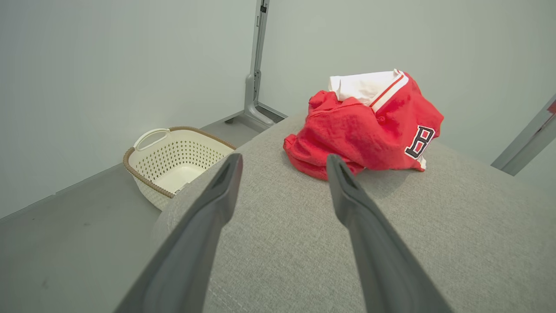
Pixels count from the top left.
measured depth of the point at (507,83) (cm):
55.2
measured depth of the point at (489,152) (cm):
63.9
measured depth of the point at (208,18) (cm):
60.9
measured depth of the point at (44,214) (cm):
51.6
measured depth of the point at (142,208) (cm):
58.4
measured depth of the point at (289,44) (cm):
86.4
